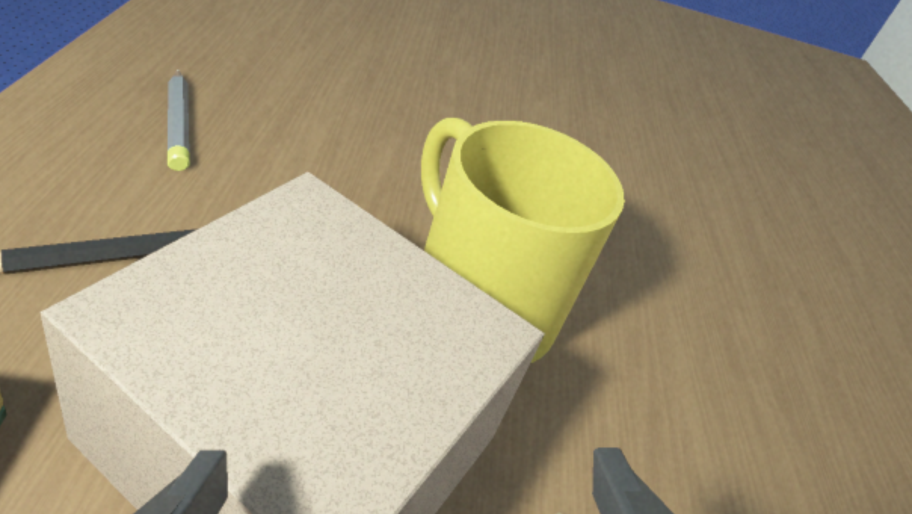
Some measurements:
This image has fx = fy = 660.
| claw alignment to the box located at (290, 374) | Left by 38 millimetres, then up by 8 millimetres. |
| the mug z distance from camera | 327 millimetres. |
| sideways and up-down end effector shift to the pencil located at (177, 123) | Left by 141 millimetres, then up by 83 millimetres. |
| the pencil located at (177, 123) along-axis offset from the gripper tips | 226 millimetres. |
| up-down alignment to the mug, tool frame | Up by 49 millimetres. |
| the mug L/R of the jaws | Right. |
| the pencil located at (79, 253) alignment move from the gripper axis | Left by 150 millimetres, then up by 26 millimetres. |
